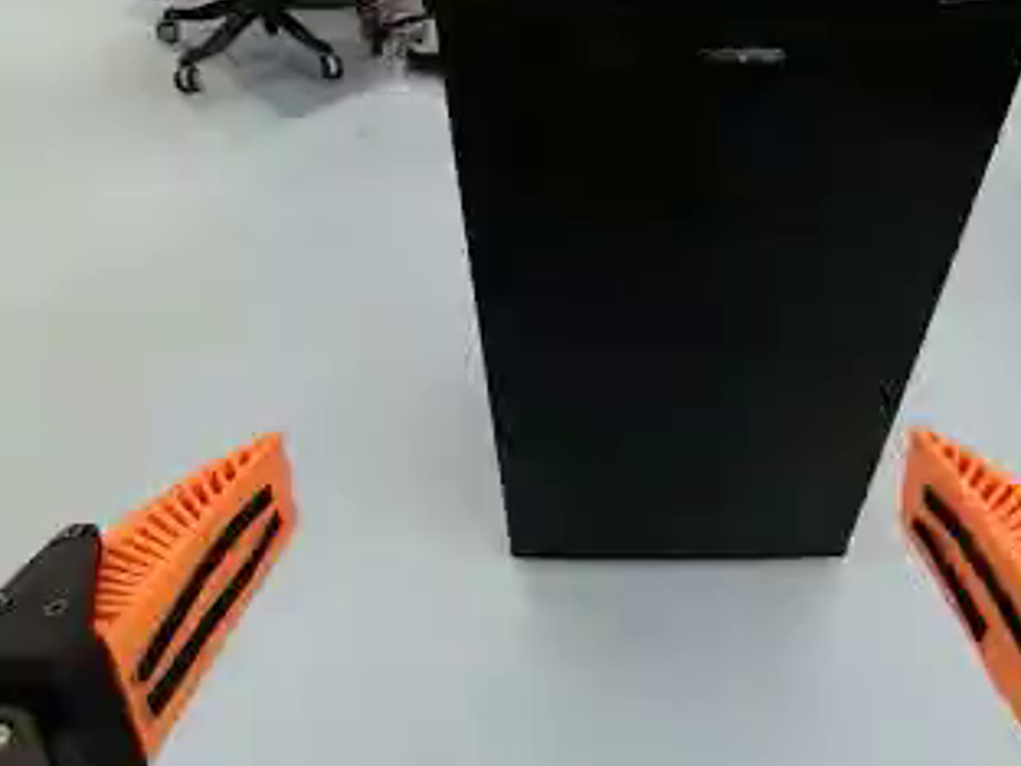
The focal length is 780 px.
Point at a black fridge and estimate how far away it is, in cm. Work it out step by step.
Position in the image: (731, 250)
Edge pixels: (459, 201), (973, 201)
Apparent span = 973 - 459 = 514 px
Real span ≈ 45.9 cm
Distance from the camera = focal length · real span / apparent span = 780 · 45.9 / 514 = 69.7 cm
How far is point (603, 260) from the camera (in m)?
0.742
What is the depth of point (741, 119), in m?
0.646
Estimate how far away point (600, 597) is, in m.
1.025
